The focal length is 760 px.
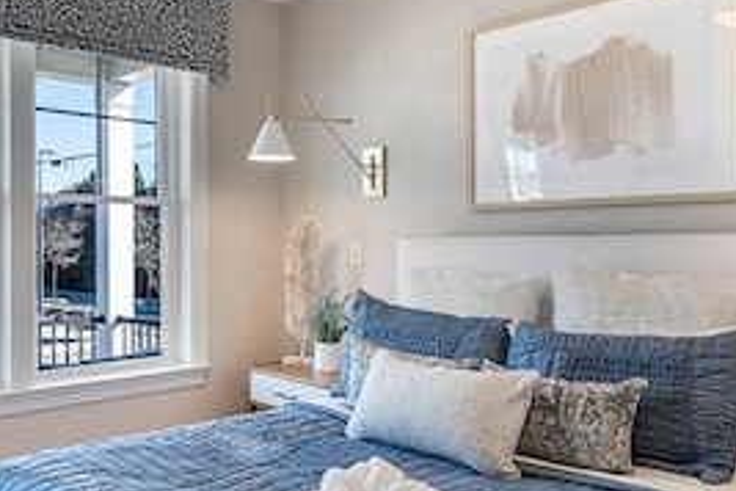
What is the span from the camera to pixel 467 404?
2247 mm

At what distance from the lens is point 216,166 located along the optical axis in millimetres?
3874

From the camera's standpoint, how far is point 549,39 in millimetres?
3158

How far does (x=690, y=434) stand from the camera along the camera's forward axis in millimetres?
2289

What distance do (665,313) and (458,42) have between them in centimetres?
147

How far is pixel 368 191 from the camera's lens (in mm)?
3798

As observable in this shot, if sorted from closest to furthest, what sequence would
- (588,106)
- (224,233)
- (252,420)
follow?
1. (252,420)
2. (588,106)
3. (224,233)

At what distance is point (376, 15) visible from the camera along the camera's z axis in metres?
3.79

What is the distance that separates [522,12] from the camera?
129 inches

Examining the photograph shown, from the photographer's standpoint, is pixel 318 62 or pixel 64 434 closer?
pixel 64 434

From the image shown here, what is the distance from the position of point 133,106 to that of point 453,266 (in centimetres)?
173

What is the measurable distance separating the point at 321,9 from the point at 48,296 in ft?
6.68

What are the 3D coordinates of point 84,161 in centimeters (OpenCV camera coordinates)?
(-136, -40, 345)

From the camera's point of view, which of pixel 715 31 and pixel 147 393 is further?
pixel 147 393

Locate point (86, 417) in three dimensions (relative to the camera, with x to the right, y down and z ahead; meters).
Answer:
(-1.29, 0.79, 3.30)

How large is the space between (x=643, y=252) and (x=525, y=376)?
83 cm

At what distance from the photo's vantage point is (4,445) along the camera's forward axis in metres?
3.02

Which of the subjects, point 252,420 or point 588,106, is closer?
point 252,420

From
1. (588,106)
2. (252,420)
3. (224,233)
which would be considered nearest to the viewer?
(252,420)

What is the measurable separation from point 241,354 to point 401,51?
5.67 ft

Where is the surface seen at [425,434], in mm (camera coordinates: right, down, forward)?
(141, 541, 2272)

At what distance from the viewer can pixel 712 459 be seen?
7.44 feet

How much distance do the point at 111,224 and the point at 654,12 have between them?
2.42m
